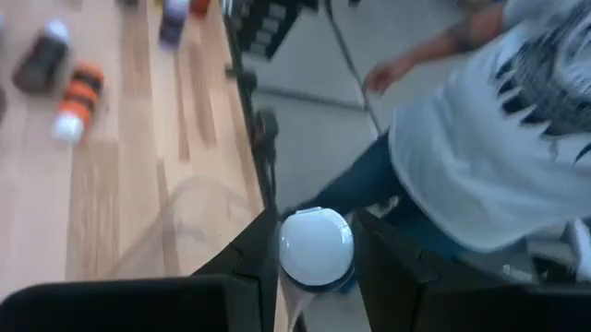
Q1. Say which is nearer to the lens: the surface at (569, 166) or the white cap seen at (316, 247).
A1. The white cap seen at (316, 247).

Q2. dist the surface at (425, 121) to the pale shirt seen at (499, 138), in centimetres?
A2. About 16.7 cm.

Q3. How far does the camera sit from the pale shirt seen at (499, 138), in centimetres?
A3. About 56.2 cm.

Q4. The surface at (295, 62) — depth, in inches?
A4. About 82.9 in.

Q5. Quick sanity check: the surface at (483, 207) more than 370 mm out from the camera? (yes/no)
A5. Yes.

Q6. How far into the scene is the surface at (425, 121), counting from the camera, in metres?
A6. About 0.695 m.

